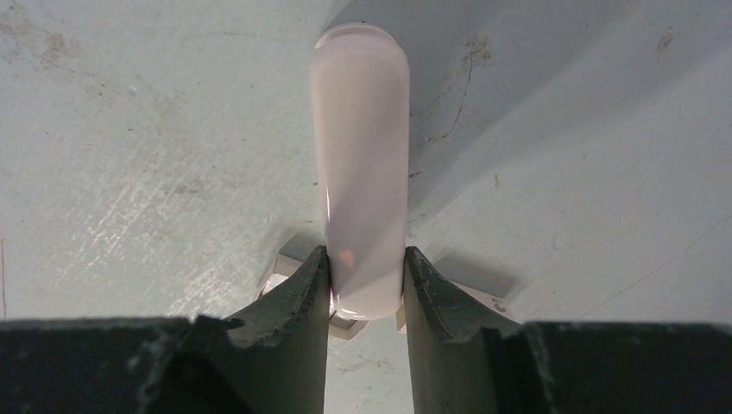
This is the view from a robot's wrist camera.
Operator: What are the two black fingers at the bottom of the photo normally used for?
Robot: Gripping and holding objects
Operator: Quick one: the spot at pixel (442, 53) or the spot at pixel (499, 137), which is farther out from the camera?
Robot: the spot at pixel (499, 137)
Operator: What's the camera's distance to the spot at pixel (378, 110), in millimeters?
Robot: 101 millimetres
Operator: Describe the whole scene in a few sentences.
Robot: Two black gripper fingers reach in from the bottom of the photo, on either side of a long, smooth, pale pinkish-white object with rounded ends. Smaller pale, angular pieces show near the fingertips. Everything is seen against a light grey surface marked with scuffs and stains, with shadows falling across it.
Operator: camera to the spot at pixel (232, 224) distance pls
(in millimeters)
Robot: 165 millimetres
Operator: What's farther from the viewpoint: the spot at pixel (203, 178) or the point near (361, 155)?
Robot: the spot at pixel (203, 178)
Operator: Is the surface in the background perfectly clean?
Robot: No, it has scuffs and brownish stains on it.
